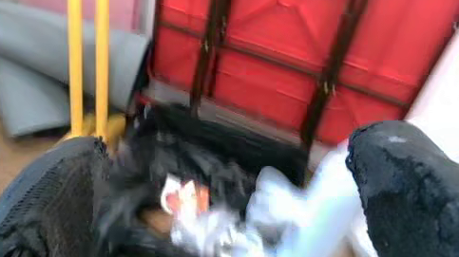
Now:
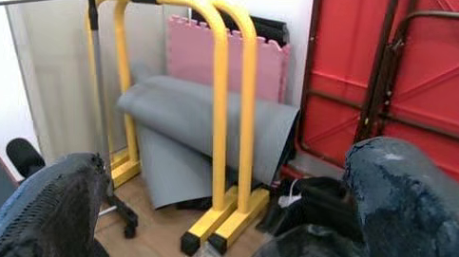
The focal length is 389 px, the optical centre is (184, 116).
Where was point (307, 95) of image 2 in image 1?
[157, 25]
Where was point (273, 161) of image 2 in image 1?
[127, 87]
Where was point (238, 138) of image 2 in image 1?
[93, 64]
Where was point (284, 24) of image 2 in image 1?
out of view
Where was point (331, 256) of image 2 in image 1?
[176, 158]
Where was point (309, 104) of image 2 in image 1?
[159, 34]
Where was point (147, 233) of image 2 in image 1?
[5, 162]
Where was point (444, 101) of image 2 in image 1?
[263, 30]
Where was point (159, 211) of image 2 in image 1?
[16, 140]
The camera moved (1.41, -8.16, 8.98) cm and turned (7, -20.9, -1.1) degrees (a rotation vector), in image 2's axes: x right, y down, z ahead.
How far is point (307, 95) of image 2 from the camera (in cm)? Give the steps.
In image 1: (157, 25)
Lens distortion: small
Corrected for the turn = (157, 25) rotated by (-7, 20.9, 1.1) degrees = (303, 73)
Disparity in y = 73 - 95 = -22 px
Pixels from centre = 73 - 116 = -43 px
Depth = (focal length * move down - pixels from centre * move ahead) / disparity = (389 * (-8.16) - (-43) * 8.98) / (-22) = (-3174.24 - (-386.14)) / (-22) = -2788.1 / (-22) = 126.7 cm
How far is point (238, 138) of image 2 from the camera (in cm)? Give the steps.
In image 1: (93, 64)
Lens distortion: small
Corrected for the turn = (93, 64) rotated by (-7, 20.9, 1.1) degrees = (238, 112)
Disparity in y = 112 - 138 = -26 px
Pixels from centre = 112 - 116 = -4 px
Depth = (focal length * move down - pixels from centre * move ahead) / disparity = (389 * (-8.16) - (-4) * 8.98) / (-26) = (-3174.24 - (-35.92)) / (-26) = -3138.32 / (-26) = 120.7 cm
